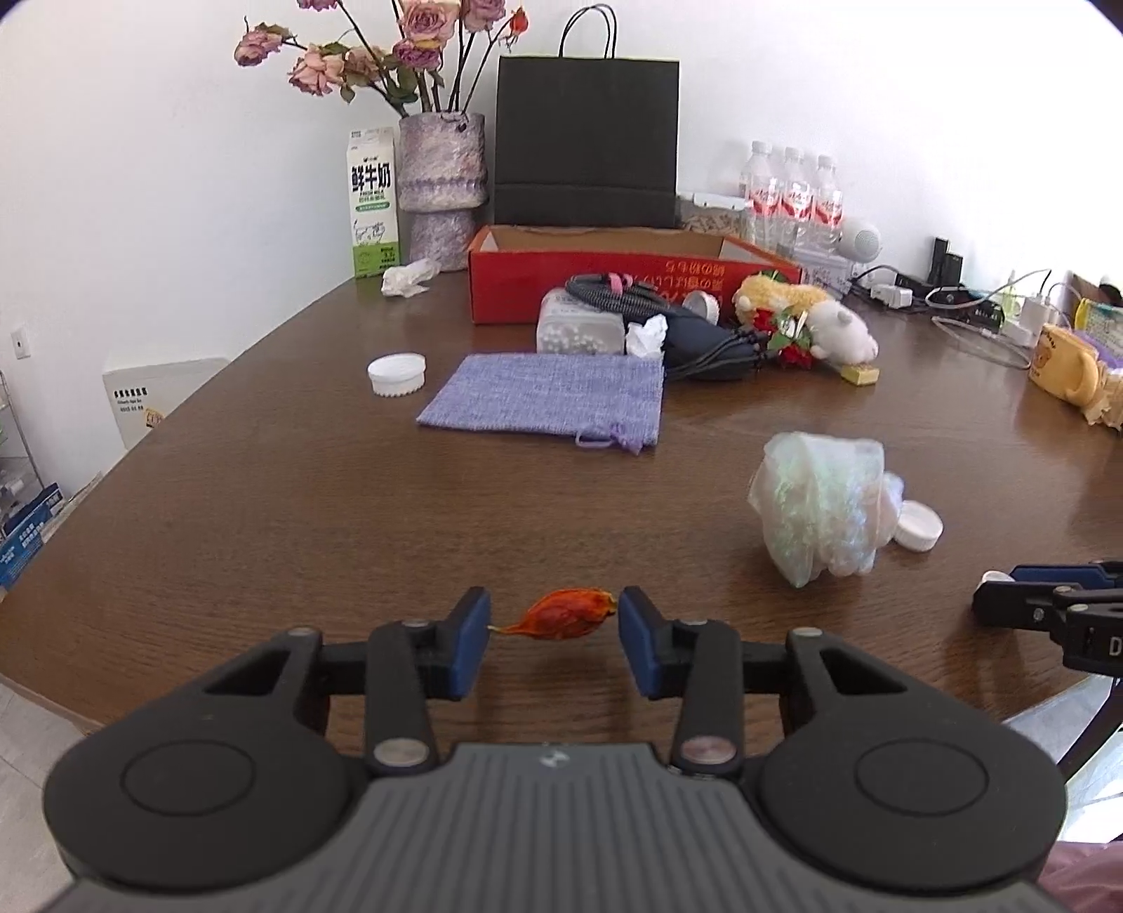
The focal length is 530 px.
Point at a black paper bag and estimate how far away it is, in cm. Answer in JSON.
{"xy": [586, 141], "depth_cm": 62.2}
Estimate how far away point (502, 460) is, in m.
0.278
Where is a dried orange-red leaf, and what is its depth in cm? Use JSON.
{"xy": [565, 615], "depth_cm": 16.2}
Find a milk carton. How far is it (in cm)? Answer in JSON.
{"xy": [373, 204], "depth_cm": 67.5}
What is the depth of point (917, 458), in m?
0.288
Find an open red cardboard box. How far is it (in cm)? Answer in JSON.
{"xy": [515, 281], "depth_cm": 45.9}
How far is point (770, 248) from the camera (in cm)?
66.1
